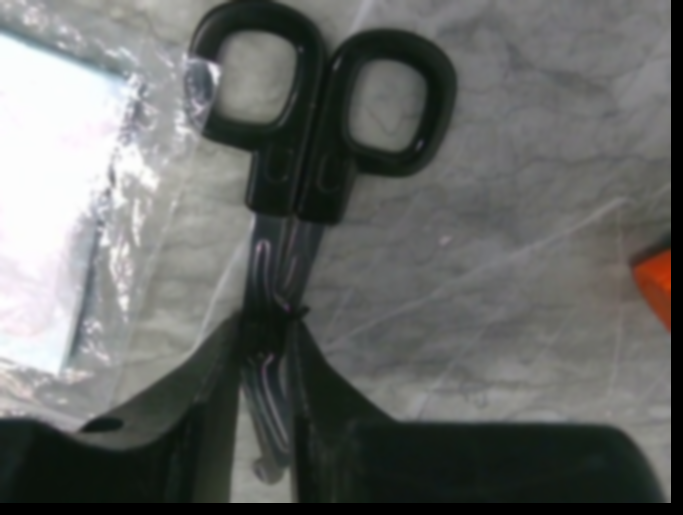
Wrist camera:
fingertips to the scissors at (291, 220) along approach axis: 0.5 inches
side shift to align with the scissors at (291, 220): Right: 0.3 inches
